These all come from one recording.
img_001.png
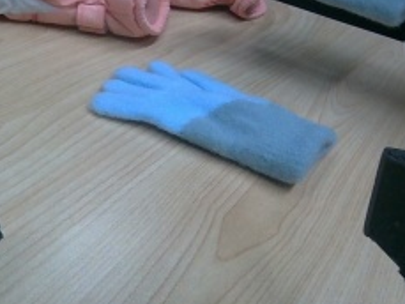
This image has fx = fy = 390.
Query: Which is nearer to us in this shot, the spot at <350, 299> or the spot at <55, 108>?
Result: The spot at <350, 299>
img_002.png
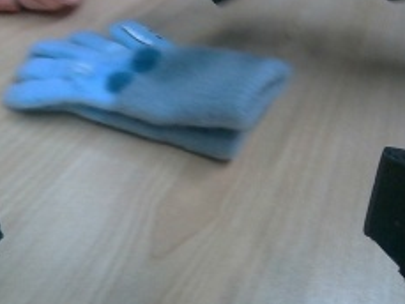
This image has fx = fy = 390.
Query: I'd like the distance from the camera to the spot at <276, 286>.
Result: Approx. 5.6 inches
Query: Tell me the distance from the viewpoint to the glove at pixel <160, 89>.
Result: Approx. 7.3 inches
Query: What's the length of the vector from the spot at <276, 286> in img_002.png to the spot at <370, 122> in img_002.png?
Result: Approx. 4.8 inches
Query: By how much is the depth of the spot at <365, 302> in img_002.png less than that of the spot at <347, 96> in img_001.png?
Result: 6.3 inches
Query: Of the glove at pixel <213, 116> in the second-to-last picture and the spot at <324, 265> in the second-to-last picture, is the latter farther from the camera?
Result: No
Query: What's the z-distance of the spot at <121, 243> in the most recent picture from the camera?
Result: Approx. 5.6 inches
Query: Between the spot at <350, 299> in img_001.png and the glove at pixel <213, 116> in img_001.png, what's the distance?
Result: Approx. 4.3 inches
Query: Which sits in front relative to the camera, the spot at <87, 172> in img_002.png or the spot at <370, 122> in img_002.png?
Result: The spot at <87, 172> in img_002.png
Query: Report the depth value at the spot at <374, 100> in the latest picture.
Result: Approx. 9.5 inches
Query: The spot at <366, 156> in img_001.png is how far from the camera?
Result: Approx. 9.5 inches
